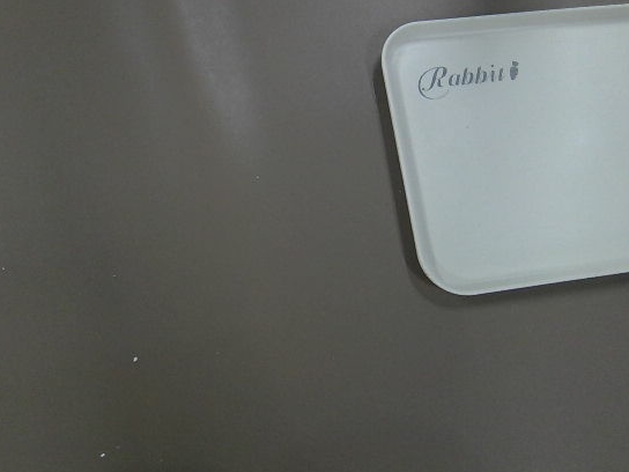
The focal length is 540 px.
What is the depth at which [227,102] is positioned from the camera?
0.414m

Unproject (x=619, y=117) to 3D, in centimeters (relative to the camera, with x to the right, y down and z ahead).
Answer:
(24.9, -9.7, 44.0)

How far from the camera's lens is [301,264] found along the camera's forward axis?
1.294ft

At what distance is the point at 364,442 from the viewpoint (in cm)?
37.4

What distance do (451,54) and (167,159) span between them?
0.243 meters

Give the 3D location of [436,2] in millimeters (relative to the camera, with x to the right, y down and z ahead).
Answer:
(102, -195, 447)

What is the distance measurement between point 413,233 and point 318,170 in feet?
0.280

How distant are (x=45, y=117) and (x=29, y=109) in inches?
0.55

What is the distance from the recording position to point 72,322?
1.224 ft

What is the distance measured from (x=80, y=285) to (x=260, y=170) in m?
0.153

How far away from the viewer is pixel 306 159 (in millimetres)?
411

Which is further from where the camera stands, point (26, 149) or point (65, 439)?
point (26, 149)

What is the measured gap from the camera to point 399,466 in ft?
1.225

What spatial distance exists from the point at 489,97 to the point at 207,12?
0.237m

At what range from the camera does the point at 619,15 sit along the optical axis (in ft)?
1.502

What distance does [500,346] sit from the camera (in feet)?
1.297

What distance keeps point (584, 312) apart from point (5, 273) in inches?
16.58

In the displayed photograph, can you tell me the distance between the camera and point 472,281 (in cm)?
40.2

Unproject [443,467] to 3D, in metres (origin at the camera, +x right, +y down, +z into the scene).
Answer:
(0.089, 0.160, 0.375)

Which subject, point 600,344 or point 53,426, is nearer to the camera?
point 53,426

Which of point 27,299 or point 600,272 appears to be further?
point 600,272
